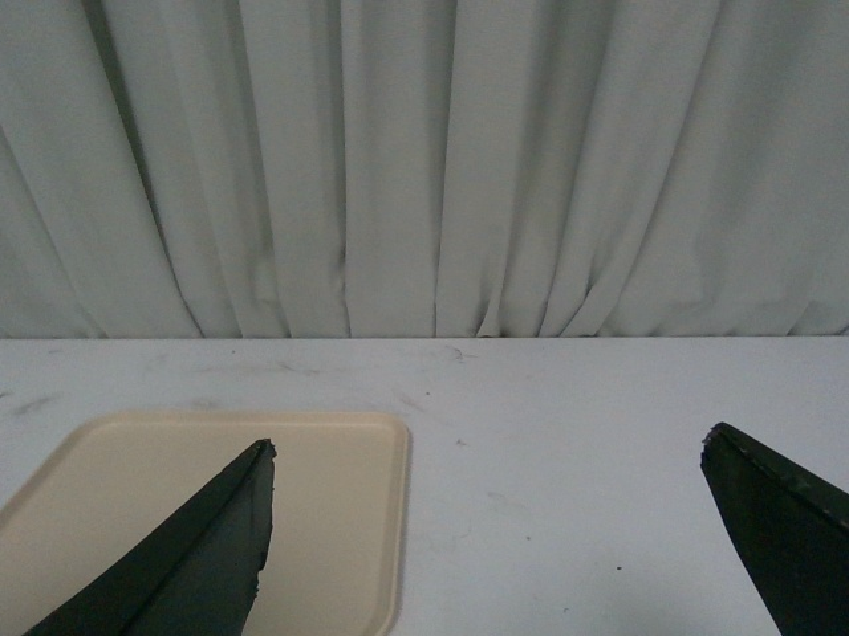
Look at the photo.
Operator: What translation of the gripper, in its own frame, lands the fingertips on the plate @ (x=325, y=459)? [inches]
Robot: Move the gripper 3.7in to the left, 10.2in down and 10.2in forward.
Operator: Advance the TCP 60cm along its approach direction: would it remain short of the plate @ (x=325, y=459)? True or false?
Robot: false
